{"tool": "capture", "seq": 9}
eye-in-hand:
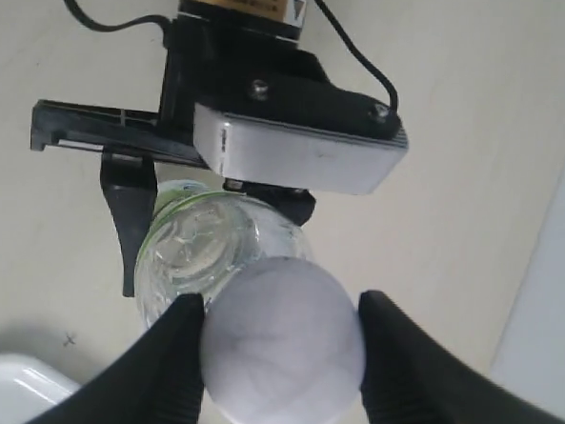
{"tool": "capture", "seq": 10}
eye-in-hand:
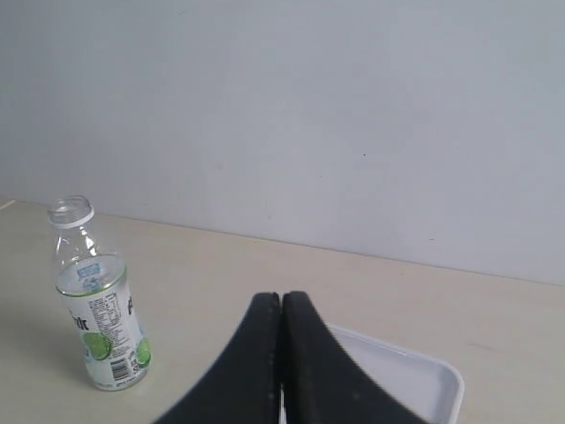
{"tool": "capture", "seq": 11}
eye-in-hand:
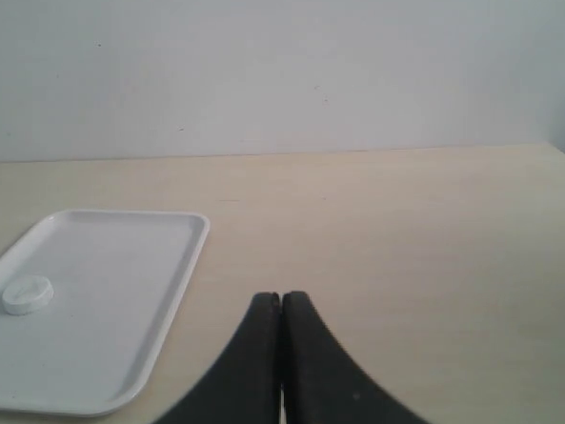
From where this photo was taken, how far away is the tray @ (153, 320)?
about 40 centimeters
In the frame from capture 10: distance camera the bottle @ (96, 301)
about 48 centimeters
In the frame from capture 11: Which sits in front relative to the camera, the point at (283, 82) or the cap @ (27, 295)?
the cap @ (27, 295)
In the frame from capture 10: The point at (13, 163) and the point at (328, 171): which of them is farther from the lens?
the point at (13, 163)
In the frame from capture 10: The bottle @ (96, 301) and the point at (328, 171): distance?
about 35 centimeters
